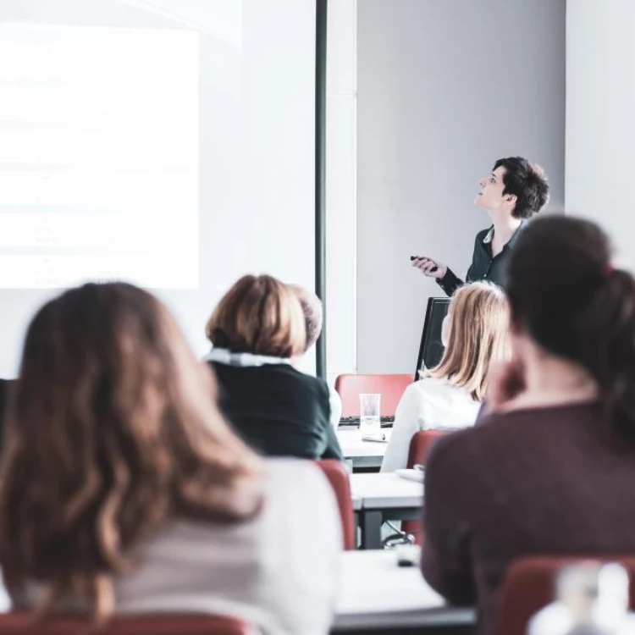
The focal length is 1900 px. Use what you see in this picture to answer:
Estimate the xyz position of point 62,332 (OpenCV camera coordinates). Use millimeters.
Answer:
(-308, 18, 2289)

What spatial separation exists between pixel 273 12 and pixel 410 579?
646cm

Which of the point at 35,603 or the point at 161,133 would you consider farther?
the point at 161,133

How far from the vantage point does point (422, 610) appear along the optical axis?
2908 millimetres

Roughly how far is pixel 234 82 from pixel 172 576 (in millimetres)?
7256

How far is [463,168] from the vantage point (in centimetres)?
1138

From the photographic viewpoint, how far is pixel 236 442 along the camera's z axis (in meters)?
2.38

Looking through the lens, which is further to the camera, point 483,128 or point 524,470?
point 483,128

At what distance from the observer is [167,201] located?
922 centimetres

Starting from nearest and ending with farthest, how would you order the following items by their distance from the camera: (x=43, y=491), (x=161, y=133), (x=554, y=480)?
(x=43, y=491) → (x=554, y=480) → (x=161, y=133)

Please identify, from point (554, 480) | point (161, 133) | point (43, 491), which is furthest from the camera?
point (161, 133)

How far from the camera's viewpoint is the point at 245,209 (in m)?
9.48

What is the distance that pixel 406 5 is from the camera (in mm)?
11133

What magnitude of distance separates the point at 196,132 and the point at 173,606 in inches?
281

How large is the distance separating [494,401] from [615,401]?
2.55 ft

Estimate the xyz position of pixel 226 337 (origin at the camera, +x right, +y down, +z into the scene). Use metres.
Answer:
(-0.23, 0.05, 4.85)

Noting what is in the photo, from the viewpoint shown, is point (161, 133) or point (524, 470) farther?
point (161, 133)

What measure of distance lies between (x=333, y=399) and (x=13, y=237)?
2.51 metres

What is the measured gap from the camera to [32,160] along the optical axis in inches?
352

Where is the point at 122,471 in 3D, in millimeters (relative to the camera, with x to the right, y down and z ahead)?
(-225, 177, 2189)

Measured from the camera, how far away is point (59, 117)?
29.5 ft

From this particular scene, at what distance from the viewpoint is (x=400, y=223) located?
11.2m

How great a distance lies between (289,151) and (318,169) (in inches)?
7.5
